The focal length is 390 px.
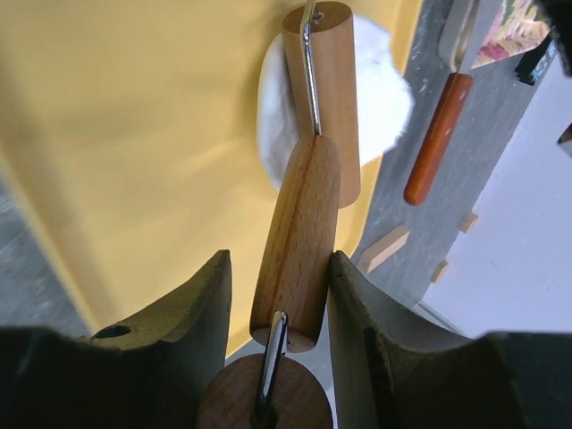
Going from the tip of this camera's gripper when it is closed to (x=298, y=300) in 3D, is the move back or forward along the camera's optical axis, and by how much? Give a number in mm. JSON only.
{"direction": "back", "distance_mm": 29}

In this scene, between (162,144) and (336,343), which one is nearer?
(336,343)

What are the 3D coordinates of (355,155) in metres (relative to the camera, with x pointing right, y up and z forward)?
(0.034, 0.029, 0.190)

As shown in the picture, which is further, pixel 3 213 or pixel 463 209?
pixel 463 209

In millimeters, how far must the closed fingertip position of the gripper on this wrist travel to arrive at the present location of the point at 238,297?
142

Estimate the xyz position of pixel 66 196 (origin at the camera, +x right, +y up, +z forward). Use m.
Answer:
(-0.084, 0.007, 0.146)

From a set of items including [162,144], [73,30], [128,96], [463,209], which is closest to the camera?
[73,30]

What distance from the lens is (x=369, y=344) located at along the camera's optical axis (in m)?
0.068

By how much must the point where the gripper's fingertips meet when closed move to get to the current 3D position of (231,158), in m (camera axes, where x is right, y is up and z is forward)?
(-0.024, 0.046, 0.050)

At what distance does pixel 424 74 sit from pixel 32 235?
11.09 inches

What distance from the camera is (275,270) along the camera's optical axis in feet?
0.409

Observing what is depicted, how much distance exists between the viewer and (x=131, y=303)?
0.671 ft

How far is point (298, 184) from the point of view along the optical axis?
0.488 ft

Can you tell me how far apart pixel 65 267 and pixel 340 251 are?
0.112m

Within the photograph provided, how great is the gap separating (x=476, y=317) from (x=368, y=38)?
785mm

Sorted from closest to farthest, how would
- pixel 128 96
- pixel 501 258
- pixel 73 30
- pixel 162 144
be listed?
pixel 73 30
pixel 128 96
pixel 162 144
pixel 501 258

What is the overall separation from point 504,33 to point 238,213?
1.019ft

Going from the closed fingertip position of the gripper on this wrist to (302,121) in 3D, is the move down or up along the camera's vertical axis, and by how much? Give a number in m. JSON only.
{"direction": "up", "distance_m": 0.060}

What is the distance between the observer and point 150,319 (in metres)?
0.082

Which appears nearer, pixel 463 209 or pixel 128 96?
pixel 128 96

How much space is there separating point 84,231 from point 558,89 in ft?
2.171

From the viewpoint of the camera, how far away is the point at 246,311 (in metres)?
0.299

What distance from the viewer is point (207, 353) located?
0.298 ft

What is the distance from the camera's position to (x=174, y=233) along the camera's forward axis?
0.200 metres

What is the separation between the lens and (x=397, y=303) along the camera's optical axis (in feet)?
0.312

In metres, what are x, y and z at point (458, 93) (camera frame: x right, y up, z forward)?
(0.135, 0.095, 0.303)

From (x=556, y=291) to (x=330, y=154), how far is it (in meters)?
0.708
